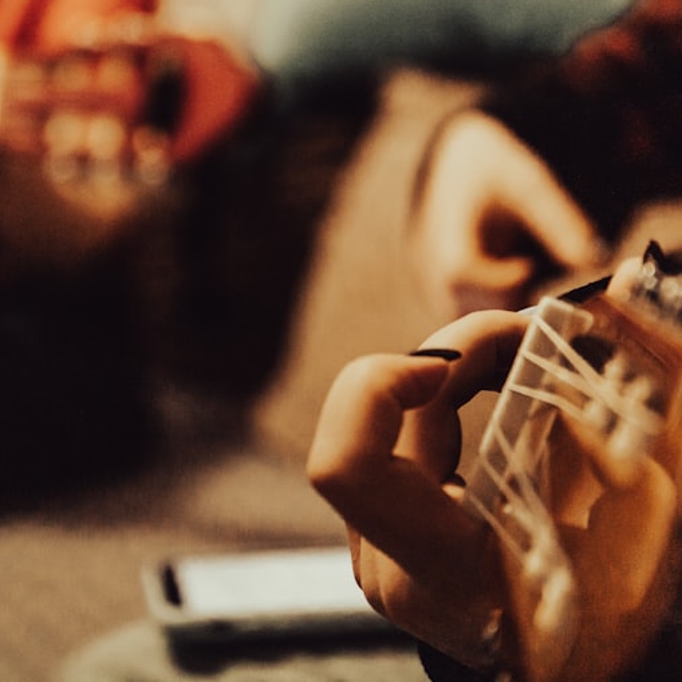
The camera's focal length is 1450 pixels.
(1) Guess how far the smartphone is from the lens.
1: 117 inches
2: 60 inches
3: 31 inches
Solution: 3
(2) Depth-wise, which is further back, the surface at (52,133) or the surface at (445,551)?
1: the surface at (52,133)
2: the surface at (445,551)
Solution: 1
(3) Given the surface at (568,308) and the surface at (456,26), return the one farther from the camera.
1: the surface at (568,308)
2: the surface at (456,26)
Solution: 2
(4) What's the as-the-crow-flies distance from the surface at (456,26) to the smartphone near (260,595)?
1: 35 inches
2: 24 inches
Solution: 2
